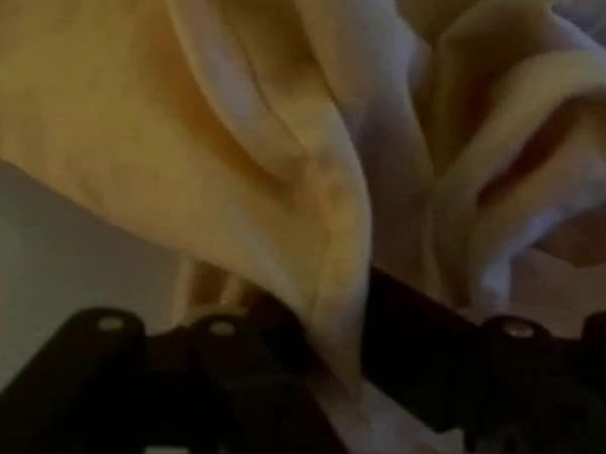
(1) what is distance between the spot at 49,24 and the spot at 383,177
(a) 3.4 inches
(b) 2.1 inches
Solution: a
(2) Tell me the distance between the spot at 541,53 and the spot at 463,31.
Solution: 0.7 inches.
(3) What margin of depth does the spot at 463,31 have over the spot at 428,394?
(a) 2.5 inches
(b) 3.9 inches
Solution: a
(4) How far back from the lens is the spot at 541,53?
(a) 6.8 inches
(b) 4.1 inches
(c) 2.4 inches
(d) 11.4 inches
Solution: a
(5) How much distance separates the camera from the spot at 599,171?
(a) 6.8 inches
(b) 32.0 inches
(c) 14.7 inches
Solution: a
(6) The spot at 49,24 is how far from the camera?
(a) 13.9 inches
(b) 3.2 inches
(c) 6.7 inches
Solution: c
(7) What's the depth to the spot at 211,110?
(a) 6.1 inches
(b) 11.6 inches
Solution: a
